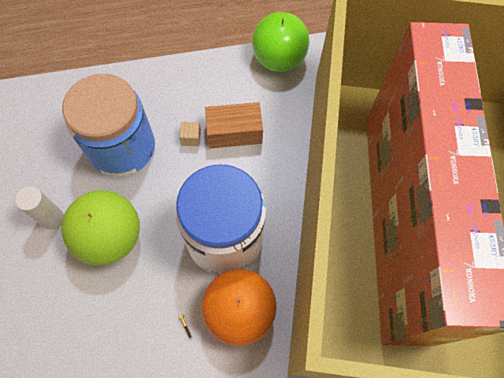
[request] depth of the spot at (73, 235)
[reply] The camera is 49.7 cm from the spot at (73, 235).
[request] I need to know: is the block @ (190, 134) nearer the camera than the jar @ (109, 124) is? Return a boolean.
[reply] False
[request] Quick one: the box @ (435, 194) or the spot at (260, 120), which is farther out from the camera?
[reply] The spot at (260, 120) is farther.
